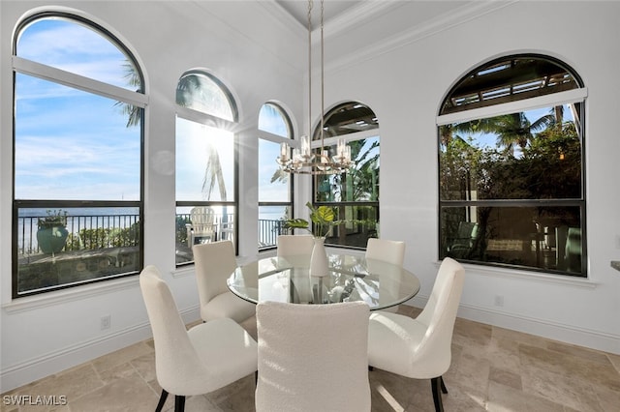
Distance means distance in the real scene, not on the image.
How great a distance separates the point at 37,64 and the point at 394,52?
3740 mm

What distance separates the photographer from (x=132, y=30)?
2586mm

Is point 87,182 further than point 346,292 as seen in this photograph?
Yes

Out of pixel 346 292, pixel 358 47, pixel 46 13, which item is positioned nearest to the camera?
pixel 346 292

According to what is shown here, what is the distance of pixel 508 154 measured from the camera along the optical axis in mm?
2965

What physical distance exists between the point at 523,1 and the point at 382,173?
227 centimetres

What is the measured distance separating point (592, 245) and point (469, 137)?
156cm

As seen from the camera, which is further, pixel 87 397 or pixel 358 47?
pixel 358 47

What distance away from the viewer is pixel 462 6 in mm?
2961

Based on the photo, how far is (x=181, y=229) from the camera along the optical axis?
3104 millimetres

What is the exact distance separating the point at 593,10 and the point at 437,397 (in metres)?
3.59

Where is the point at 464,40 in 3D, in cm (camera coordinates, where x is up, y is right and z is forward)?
(194, 181, 311)

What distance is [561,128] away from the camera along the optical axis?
2686 millimetres

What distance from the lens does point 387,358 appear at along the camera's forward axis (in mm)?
1552

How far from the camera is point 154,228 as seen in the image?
108 inches

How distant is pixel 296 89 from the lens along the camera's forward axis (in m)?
4.50

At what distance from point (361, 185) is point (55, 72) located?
3.52 m

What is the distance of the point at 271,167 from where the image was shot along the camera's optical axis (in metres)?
4.27

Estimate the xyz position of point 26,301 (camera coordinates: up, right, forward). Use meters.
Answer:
(-0.72, -2.14, 2.00)

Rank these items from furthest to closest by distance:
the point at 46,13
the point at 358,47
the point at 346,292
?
the point at 358,47
the point at 46,13
the point at 346,292

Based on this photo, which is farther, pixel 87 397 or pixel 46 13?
pixel 46 13

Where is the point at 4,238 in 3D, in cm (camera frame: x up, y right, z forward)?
(-23, -221, 192)

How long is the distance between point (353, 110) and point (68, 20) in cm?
333
